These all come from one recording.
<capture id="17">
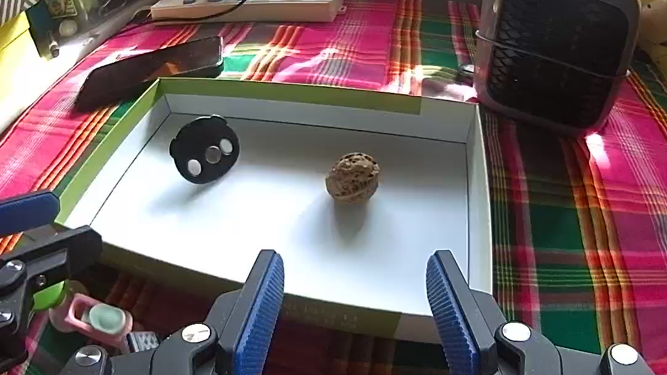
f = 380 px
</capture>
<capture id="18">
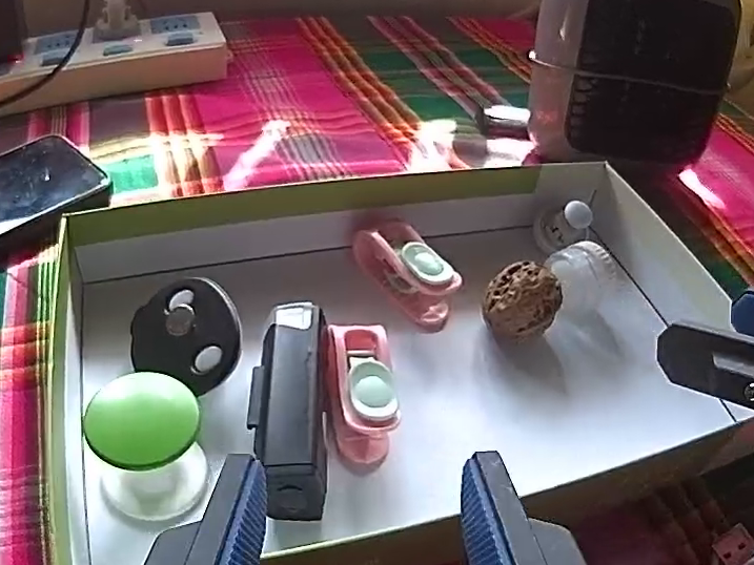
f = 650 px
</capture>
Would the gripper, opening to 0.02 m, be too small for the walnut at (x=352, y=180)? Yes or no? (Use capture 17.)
Yes.
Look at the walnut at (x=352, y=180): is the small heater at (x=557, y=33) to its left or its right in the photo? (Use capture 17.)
right
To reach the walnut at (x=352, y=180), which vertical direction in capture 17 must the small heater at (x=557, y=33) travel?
down
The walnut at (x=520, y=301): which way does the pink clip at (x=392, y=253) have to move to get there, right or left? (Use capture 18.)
right
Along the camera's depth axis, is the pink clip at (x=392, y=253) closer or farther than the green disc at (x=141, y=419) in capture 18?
farther
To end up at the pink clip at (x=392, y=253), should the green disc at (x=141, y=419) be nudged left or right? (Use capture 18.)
right
